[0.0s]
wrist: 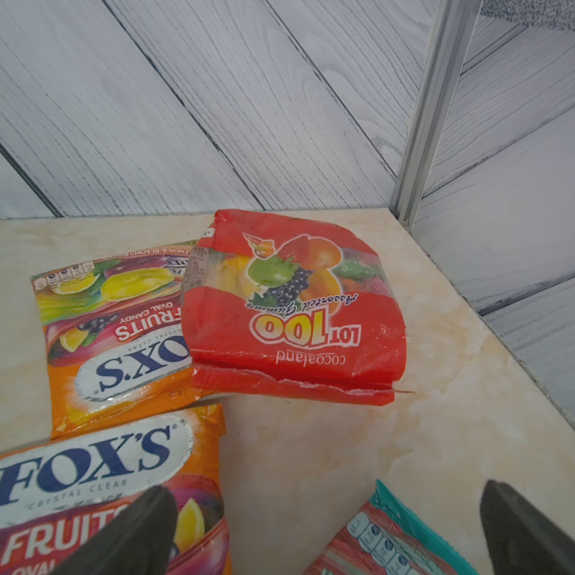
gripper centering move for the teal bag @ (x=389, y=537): 3 cm right, then 8 cm down
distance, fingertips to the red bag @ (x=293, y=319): 11 cm
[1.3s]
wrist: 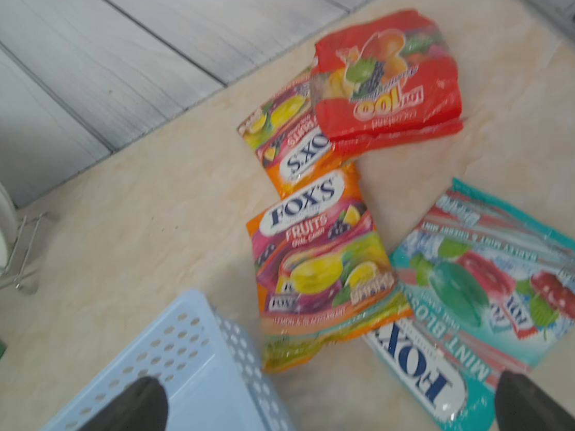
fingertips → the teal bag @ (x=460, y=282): 20 cm
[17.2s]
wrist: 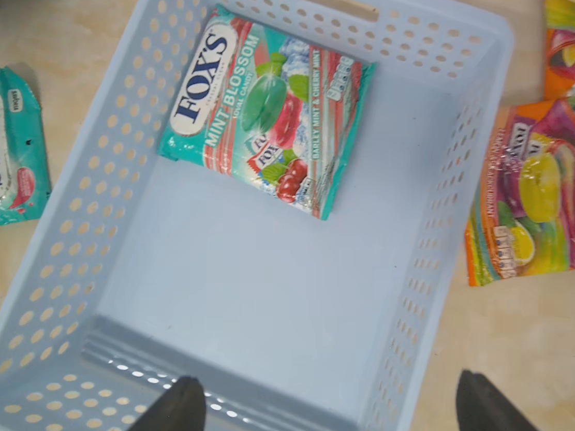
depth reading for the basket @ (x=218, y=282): 29 cm
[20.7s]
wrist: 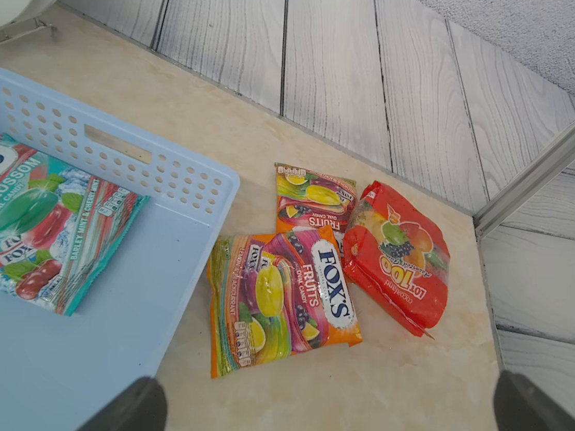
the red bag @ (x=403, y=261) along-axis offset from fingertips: 28 cm
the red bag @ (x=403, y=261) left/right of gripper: right
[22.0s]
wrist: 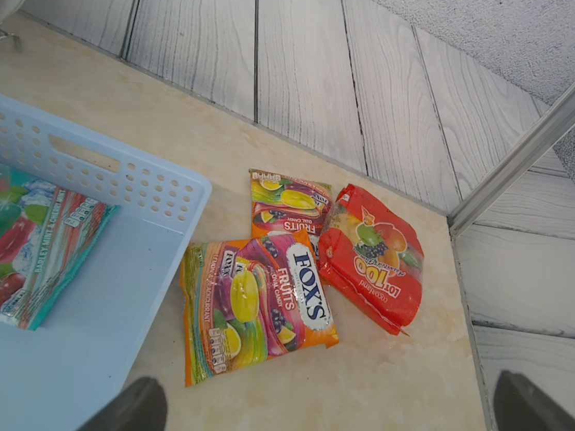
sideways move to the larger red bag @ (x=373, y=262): 5 cm right
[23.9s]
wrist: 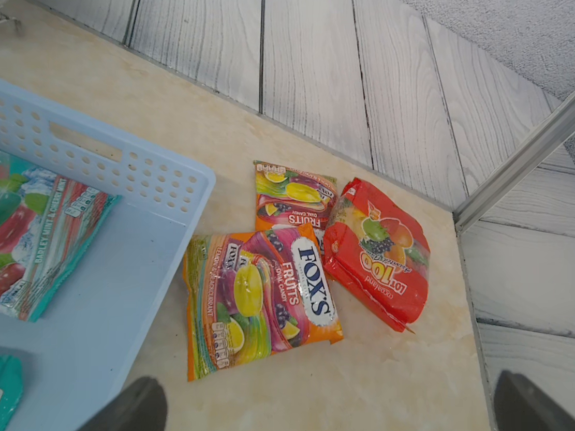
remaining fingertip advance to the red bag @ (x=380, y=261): 27 cm
